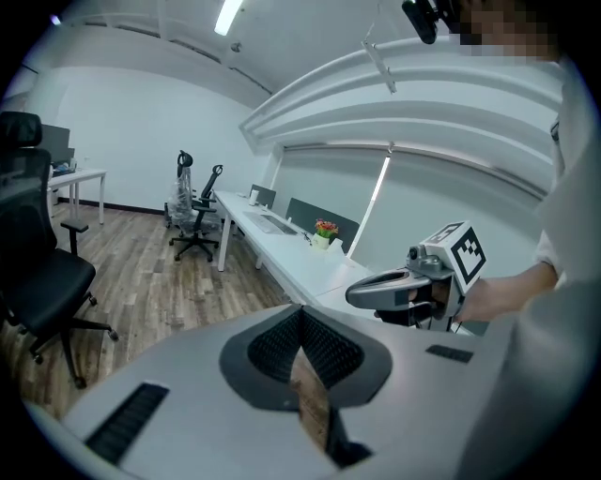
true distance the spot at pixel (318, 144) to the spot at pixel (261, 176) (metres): 1.15
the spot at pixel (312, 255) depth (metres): 0.79
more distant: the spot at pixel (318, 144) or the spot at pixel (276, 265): spot at pixel (318, 144)
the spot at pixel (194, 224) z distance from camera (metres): 1.30
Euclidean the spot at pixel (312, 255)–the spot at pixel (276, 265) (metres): 0.25
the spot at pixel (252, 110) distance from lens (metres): 2.25
